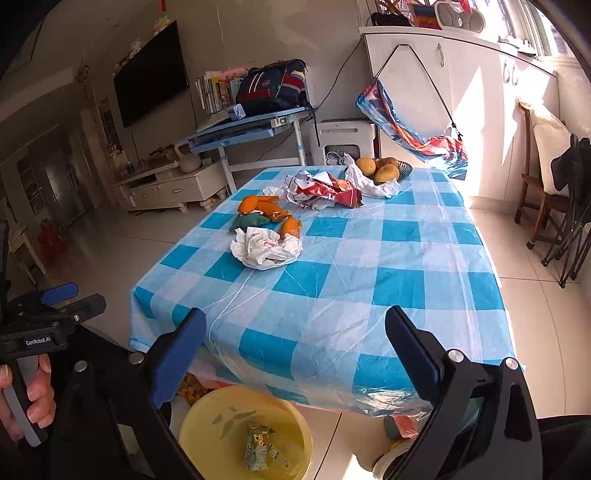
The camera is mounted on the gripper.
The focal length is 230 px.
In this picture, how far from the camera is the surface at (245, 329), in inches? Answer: The surface at (245, 329) sits about 8.2 in away.
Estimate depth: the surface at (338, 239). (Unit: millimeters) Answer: I'd estimate 308 mm.
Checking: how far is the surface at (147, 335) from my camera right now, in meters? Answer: Roughly 0.322 m from the viewpoint.
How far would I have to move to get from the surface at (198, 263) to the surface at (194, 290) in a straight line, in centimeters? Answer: It's about 6.0 cm.
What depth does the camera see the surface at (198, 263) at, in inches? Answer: The camera is 12.5 in from the surface at (198, 263).
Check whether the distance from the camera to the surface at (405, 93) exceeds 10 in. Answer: Yes
